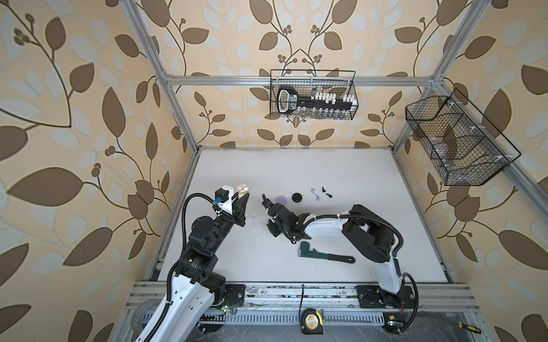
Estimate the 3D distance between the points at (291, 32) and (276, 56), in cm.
10.5
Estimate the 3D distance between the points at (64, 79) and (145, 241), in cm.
59.7
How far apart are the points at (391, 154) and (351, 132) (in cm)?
27.3
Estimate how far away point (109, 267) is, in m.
0.658
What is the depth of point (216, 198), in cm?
57.5
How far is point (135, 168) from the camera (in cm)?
78.8
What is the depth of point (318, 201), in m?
1.003
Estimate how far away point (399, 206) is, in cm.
98.5
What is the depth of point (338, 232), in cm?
54.2
